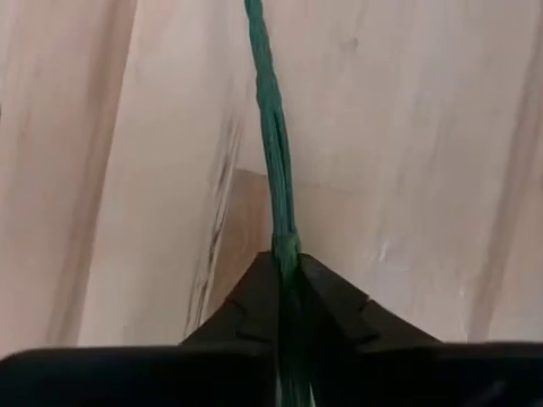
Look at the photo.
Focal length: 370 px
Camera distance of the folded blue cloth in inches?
The camera can't see the folded blue cloth from here.
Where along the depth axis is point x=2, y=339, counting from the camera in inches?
About 5.1 inches
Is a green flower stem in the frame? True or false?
True
